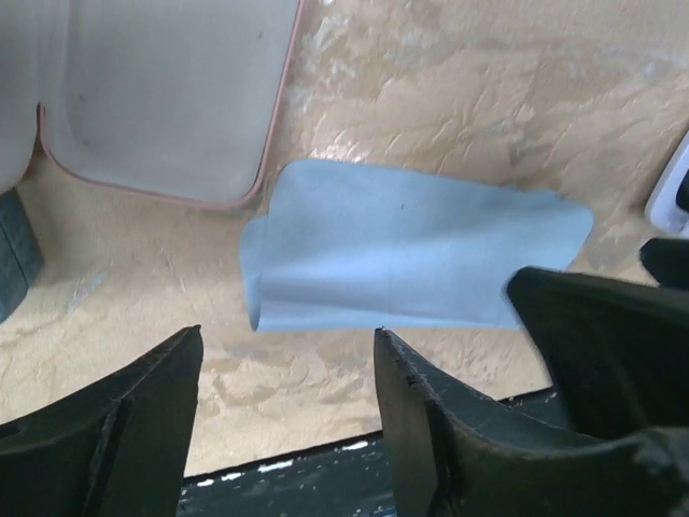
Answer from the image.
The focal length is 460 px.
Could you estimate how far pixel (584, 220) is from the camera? Approximately 0.214 metres.
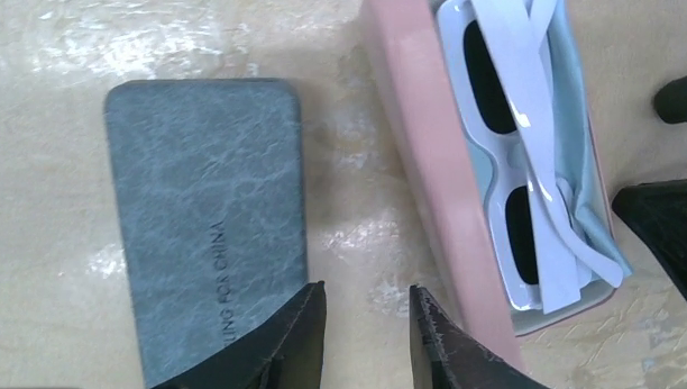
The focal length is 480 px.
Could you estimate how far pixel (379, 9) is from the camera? Approximately 0.124 metres.
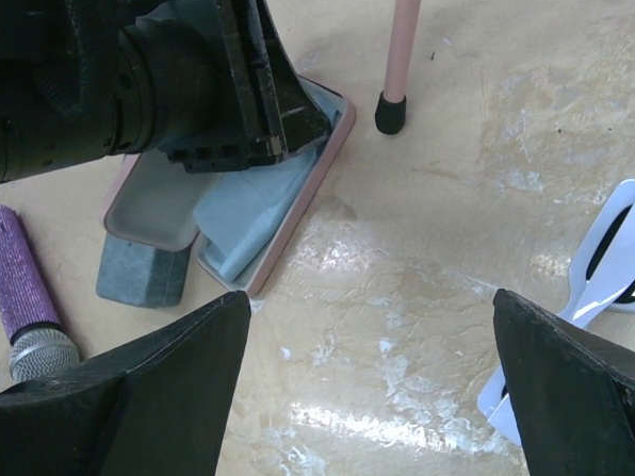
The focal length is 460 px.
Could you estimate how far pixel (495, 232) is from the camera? Approximately 0.258 metres.
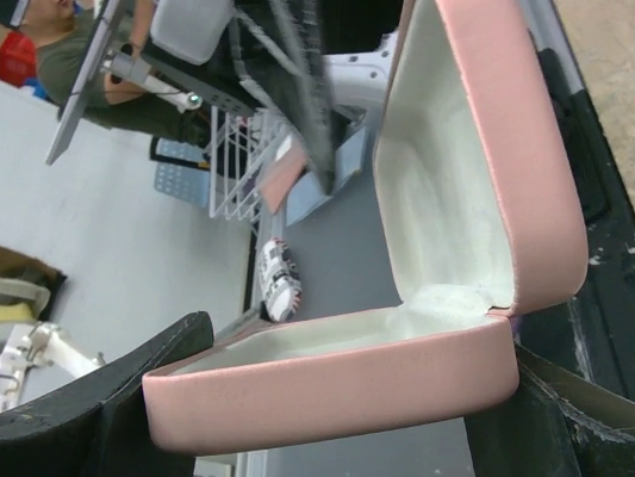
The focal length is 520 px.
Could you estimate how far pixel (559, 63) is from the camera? Approximately 0.485 metres.
